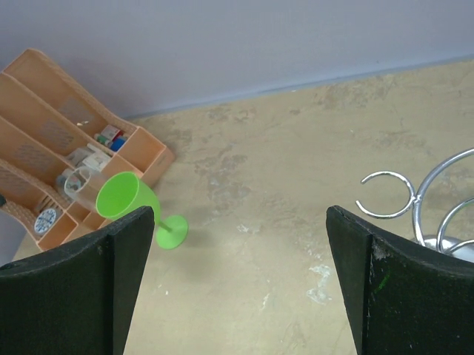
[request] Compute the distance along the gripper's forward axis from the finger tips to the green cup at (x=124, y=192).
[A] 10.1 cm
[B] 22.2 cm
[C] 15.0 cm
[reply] [B]
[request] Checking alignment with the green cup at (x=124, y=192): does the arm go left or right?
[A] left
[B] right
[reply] [A]
